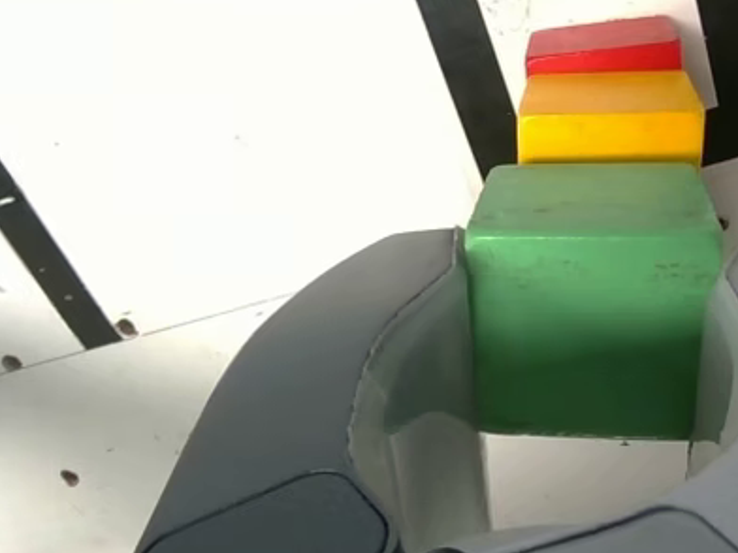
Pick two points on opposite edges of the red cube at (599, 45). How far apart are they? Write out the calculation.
True size ≈ 4.1 cm
Edges: (527, 48), (681, 42)
Size in pixels = √((681 − 527)² + (48 − 42)²) = 154 px
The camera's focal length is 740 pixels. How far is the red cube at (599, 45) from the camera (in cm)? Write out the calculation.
Distance from the camera = focal length × true size ÷ size in pixels = 740 × 4.1 ÷ 154 = 19.7 cm
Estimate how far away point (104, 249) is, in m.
0.287
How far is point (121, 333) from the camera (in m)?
0.306
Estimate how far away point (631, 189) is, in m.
0.127
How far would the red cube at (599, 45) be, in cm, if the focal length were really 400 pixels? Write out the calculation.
Distance from the camera = focal length × true size ÷ size in pixels = 400 × 4.1 ÷ 154 = 10.6 cm
